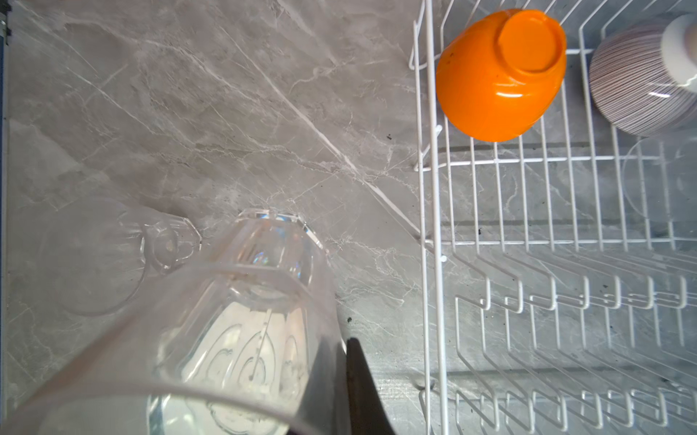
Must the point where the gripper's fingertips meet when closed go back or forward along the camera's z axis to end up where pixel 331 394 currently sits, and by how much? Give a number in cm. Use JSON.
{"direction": "back", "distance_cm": 2.8}

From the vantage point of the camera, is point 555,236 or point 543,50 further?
point 555,236

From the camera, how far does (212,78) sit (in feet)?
0.929

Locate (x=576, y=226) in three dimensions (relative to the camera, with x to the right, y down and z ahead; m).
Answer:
(0.255, 0.013, 0.263)

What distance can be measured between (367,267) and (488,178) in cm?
16.6

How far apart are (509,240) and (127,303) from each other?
0.428 metres

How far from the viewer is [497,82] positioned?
0.683 feet

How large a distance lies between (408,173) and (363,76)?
0.388 feet

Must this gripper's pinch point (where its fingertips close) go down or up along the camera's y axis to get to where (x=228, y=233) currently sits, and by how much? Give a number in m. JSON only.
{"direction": "up", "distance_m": 0.031}

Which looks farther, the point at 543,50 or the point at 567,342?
the point at 567,342

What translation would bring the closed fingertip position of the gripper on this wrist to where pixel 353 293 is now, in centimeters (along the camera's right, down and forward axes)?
(1.5, 3.2, 17.5)

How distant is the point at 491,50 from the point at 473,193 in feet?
0.426

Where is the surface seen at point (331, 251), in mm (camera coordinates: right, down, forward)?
(-9, 40, 272)

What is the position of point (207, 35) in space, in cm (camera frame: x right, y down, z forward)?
(-15.6, -19.5, 28.6)

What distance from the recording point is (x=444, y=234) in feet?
0.897

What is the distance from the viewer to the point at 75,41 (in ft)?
0.934

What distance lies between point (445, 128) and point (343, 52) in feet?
0.474

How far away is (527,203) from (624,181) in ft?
0.378

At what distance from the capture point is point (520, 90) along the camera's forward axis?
20.8 cm

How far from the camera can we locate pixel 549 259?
0.271 m

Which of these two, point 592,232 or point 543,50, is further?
point 592,232

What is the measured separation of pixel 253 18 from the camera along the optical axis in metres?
0.288

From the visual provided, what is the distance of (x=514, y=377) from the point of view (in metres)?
0.264

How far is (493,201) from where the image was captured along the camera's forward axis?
0.275 meters

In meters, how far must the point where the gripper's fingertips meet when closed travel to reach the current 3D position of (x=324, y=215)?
0.187
